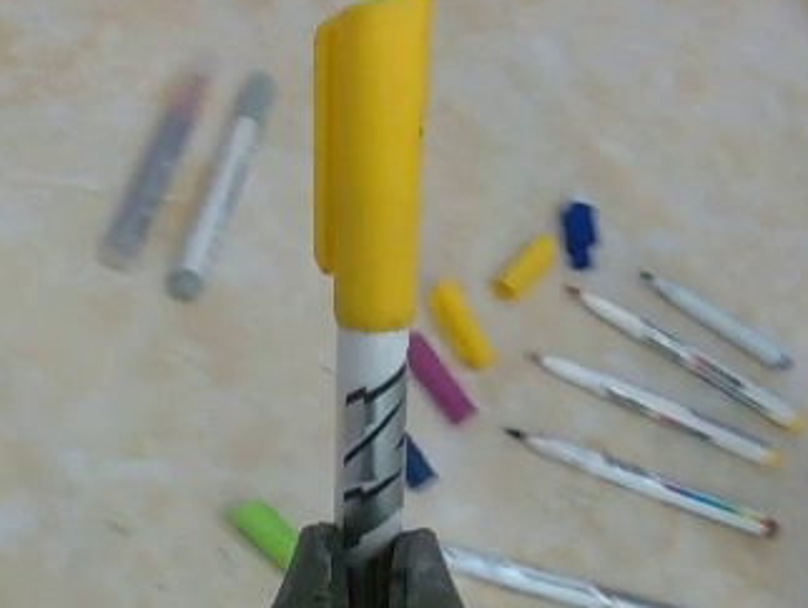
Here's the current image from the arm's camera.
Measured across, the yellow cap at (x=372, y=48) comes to 1.3 cm.
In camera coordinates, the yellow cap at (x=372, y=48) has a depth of 11.5 cm.
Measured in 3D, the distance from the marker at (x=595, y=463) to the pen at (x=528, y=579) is 6.7 cm.
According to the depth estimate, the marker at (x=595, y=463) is 41.4 cm from the camera.
